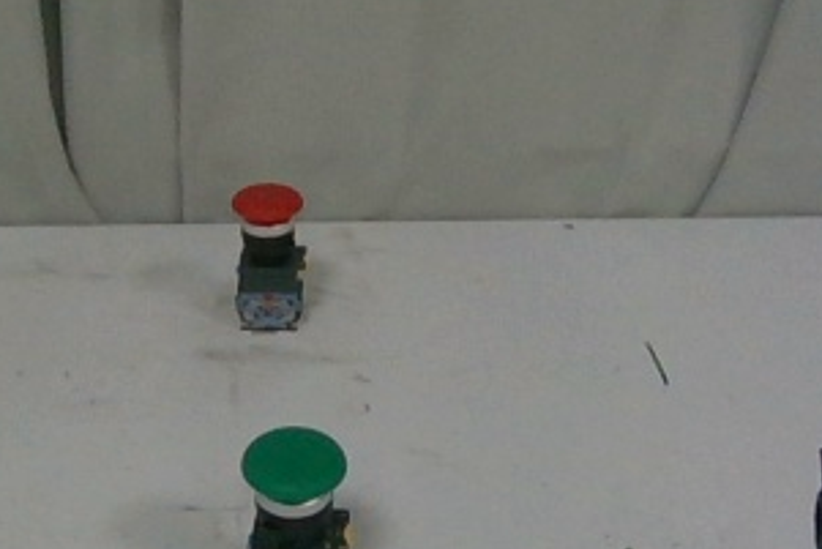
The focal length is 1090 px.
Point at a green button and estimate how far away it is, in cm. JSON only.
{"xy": [293, 465], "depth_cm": 39.5}
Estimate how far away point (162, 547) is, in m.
0.47
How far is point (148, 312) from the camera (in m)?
0.63
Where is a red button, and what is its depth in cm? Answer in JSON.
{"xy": [268, 203], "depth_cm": 57.6}
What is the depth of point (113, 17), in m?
0.62
